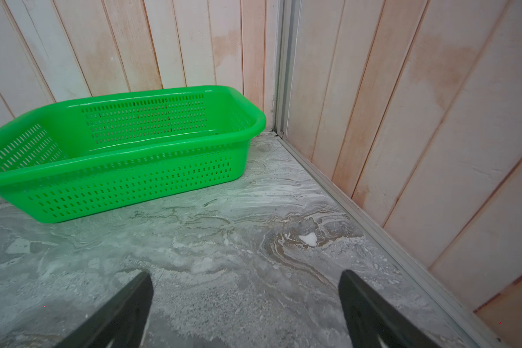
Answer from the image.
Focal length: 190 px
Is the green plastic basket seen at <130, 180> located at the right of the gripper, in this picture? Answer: No
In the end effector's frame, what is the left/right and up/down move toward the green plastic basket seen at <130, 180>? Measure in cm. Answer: 14.2 cm left, then 3.6 cm down
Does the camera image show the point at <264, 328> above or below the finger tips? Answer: Below
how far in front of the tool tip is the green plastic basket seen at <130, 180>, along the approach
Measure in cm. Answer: Around 15.7 cm
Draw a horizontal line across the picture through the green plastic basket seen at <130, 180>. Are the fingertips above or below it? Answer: Below
